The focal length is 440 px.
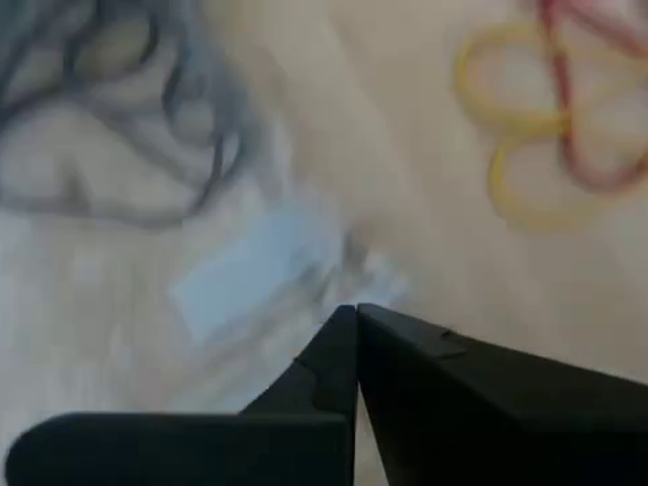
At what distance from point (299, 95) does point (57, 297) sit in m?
0.098

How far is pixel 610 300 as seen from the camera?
0.131 m

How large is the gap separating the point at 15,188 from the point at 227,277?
0.074 metres

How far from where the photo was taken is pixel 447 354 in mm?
68

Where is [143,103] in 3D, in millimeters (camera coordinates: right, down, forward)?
(-58, -45, 138)

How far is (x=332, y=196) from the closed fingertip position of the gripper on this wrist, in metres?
0.042

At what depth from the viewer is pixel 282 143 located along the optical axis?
137 mm

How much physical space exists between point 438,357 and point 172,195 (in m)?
0.100

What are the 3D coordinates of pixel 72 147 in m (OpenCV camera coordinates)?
(-0.080, -0.030, 0.137)

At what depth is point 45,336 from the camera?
0.427 feet

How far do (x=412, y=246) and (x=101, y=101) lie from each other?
109 millimetres

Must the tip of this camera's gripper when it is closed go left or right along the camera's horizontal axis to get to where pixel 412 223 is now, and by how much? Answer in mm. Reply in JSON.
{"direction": "right", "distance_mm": 19}

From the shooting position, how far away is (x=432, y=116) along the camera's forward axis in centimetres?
13.7

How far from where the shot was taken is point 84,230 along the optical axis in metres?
0.134

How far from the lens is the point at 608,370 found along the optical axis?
0.129 meters

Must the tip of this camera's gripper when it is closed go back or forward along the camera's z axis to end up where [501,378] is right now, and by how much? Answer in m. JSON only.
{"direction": "back", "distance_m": 0.053}

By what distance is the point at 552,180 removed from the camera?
0.135 meters

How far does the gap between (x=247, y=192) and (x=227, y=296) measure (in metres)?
0.032

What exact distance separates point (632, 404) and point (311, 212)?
9.9cm

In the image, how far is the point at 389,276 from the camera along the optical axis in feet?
0.433

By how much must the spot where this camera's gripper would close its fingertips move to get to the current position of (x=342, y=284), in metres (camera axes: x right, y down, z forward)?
(-0.002, -0.007, 0.022)

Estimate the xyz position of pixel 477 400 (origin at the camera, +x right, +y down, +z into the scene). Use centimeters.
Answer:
(1.8, 1.9, 5.3)
